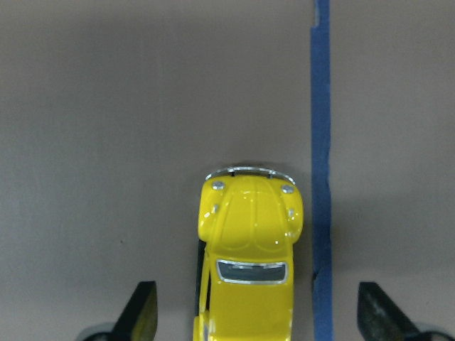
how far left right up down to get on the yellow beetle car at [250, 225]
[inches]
It needs 0.1 in to the left and 1.4 in up.
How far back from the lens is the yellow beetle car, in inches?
The camera is 5.6 in from the yellow beetle car.
